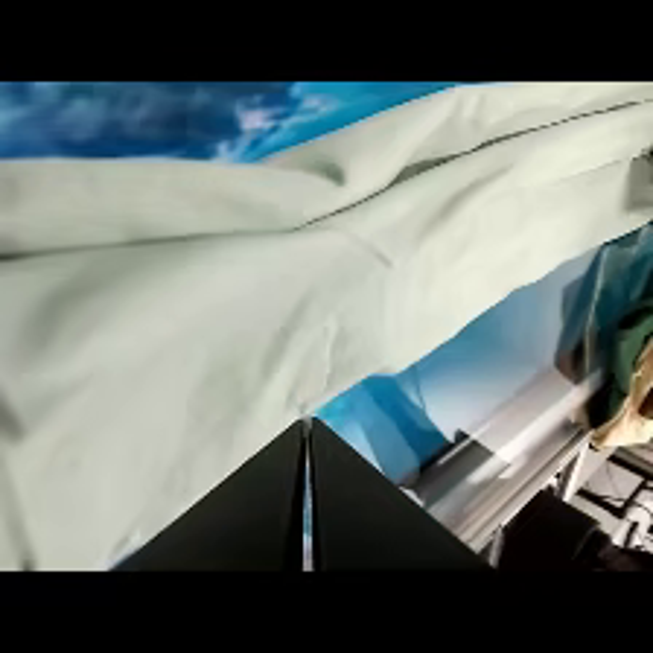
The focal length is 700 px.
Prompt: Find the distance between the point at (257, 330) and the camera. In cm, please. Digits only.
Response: 37.5

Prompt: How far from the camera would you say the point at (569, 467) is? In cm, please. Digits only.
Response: 90.6

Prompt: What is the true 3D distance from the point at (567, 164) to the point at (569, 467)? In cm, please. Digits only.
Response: 49.3

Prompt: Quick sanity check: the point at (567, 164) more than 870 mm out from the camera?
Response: nope

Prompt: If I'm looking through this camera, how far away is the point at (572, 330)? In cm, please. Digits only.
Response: 75.9

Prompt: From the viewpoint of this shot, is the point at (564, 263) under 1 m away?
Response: yep

